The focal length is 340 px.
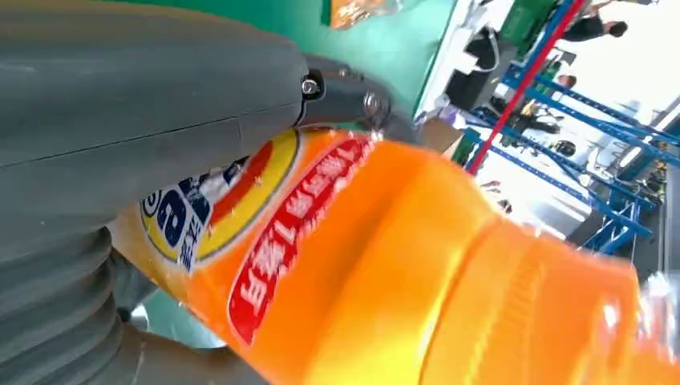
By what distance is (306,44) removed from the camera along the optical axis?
428 millimetres

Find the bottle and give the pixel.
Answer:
(401, 265)
